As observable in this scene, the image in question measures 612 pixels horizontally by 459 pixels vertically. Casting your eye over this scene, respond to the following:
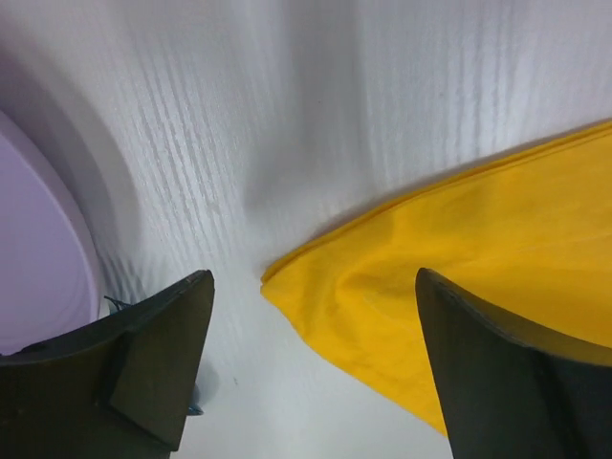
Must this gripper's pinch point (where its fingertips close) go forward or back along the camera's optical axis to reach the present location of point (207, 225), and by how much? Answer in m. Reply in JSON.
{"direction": "forward", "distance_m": 0.022}

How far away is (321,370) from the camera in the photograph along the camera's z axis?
0.221 metres

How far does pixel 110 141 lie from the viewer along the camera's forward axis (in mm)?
151

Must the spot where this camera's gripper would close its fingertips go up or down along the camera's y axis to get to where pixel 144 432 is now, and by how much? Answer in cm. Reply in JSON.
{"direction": "down", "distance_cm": 3.0}

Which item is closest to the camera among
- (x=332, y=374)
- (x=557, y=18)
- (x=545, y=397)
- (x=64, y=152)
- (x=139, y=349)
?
(x=545, y=397)

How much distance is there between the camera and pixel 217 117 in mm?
145

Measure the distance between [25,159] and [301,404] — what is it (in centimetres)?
20.0

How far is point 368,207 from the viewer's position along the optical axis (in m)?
0.163

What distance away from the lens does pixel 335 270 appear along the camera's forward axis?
0.179m

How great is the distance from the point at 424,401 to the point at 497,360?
0.559 feet

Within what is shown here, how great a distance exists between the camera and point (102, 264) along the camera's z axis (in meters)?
0.185

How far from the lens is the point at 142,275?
0.188 m

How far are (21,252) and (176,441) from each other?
13.6 centimetres

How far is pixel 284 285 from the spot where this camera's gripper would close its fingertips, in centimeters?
4.0

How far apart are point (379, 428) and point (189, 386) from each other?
17.6cm

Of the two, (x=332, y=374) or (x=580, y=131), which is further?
(x=332, y=374)

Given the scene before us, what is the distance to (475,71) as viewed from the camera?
13.2 cm

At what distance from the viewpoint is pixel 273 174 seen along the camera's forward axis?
0.156 m

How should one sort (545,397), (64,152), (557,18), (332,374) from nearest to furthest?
(545,397) < (557,18) < (64,152) < (332,374)

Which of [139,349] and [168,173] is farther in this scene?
[168,173]

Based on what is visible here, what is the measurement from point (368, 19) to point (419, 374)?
186 mm

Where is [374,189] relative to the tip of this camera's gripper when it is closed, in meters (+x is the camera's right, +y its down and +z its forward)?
(0.026, -0.036, 0.009)

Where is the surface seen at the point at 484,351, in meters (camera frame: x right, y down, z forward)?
(0.041, 0.029, 0.088)

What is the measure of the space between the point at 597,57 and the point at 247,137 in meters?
0.128

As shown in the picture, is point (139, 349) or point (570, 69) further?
point (570, 69)

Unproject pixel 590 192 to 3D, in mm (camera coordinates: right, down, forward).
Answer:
(116, -16, 153)

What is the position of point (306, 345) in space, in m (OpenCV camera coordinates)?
(-0.002, 0.065, 0.209)
